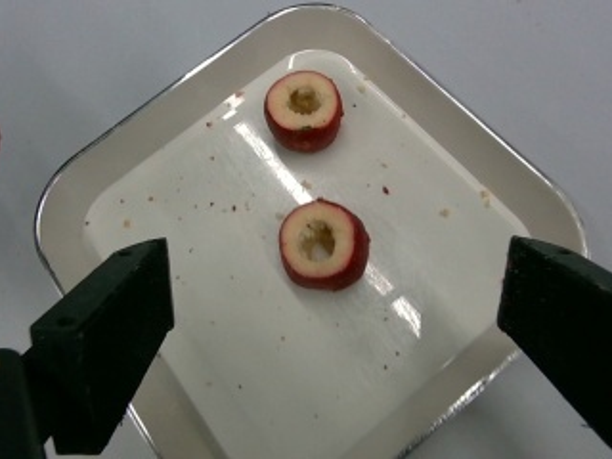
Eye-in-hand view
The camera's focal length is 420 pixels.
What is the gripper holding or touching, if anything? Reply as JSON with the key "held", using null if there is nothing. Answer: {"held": null}
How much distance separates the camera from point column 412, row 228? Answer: 6.0 inches
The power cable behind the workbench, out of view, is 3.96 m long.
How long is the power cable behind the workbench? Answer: 3.96 m
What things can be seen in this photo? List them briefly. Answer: Two cored red fruits, a white tray, small crumbs, black gripper fingers
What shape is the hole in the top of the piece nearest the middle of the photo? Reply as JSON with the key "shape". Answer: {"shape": "roughly round"}
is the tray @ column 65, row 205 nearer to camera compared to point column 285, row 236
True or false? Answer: false
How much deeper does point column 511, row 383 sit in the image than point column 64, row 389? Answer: 3.0 inches
